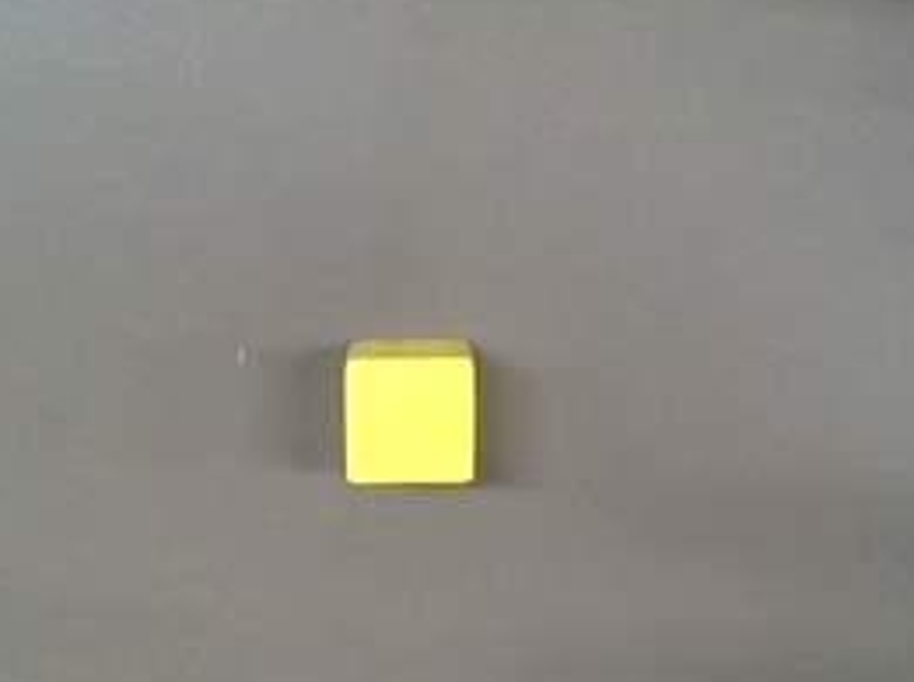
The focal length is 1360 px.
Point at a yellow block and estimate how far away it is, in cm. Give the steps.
Position in the image: (411, 386)
Edges: (409, 341), (409, 480)
Apparent size = 480 − 341 = 139 px
True size ≈ 5.5 cm
Distance from the camera = focal length × true size / apparent size = 1360 × 5.5 / 139 = 53.8 cm
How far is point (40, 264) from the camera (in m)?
0.563
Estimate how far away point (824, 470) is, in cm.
57.6
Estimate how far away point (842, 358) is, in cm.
56.8
